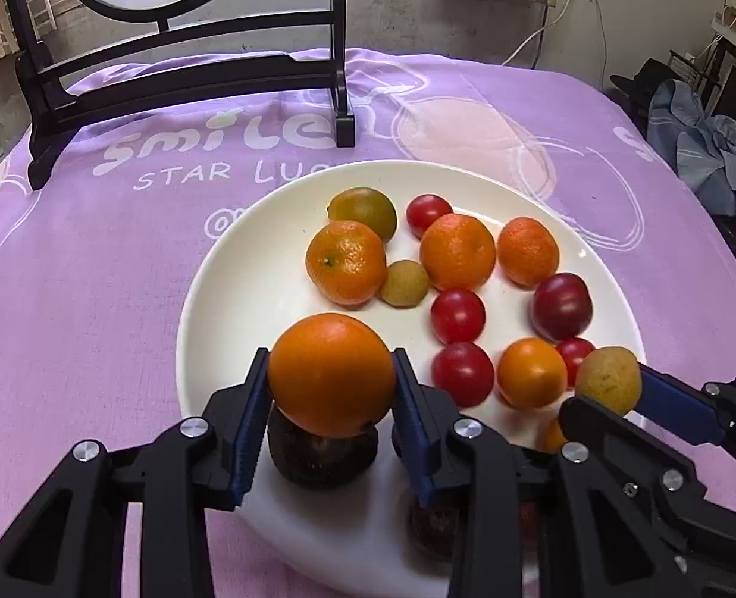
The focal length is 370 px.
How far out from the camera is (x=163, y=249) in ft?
0.718

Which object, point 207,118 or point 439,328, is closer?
point 439,328

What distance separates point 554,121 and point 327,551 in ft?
1.459

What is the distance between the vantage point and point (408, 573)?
11.7cm

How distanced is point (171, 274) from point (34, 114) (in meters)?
0.294

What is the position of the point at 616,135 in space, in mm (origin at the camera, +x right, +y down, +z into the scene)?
(325, -196, 355)

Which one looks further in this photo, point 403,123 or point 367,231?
point 403,123

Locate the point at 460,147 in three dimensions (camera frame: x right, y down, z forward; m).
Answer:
(0.086, -0.135, 0.305)

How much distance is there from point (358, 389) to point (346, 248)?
0.095 meters

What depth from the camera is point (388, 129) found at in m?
0.319

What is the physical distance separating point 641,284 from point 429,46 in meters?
0.907

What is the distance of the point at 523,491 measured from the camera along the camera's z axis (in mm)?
69

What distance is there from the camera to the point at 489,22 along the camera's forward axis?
2.497 ft

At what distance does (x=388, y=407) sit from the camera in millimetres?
107

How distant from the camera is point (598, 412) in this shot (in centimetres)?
9.3

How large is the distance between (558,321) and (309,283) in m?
0.143

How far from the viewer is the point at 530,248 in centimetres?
20.3

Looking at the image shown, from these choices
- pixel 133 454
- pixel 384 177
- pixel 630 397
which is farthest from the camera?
pixel 384 177

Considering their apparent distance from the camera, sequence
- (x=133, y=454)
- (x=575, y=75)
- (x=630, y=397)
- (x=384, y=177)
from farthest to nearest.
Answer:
(x=575, y=75), (x=384, y=177), (x=630, y=397), (x=133, y=454)

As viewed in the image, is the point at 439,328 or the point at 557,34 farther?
the point at 557,34

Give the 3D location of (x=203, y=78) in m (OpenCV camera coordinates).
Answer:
(-0.161, -0.220, 0.291)

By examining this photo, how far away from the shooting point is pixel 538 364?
16.0cm

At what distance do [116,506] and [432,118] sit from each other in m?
0.370
